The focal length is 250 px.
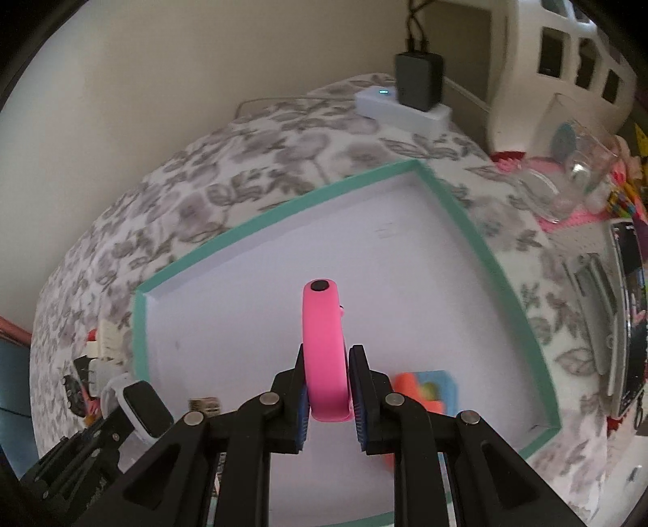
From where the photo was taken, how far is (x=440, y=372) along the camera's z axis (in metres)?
0.127

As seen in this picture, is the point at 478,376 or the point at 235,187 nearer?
the point at 478,376

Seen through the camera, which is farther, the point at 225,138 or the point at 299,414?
the point at 225,138

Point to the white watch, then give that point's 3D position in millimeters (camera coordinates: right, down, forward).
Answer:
(140, 405), at (-114, 73, 105)

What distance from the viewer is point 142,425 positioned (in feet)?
0.324

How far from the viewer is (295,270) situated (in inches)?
7.69

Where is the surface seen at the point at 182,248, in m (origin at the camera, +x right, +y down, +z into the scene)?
(-0.164, -0.042, 0.243)

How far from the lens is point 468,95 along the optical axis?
247 millimetres

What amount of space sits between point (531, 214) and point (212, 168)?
1.260ft

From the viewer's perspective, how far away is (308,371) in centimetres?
8.7

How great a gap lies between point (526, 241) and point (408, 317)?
0.427 ft

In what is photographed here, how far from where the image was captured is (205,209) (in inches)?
10.13

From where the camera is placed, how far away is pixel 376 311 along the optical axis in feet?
0.555

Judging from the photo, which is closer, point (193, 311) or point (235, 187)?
point (193, 311)

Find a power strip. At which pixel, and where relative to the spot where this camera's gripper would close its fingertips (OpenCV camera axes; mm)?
(401, 110), offset (81, -233, 92)

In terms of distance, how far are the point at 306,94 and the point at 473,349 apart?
1.386 feet

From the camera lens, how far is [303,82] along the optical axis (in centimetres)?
33.8

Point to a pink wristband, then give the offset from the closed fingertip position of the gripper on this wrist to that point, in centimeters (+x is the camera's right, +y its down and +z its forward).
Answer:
[324, 345], offset (-0.2, -1.5, -4.1)

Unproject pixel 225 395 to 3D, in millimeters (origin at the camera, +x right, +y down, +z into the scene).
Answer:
(-80, 85, 168)

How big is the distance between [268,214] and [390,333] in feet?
0.422
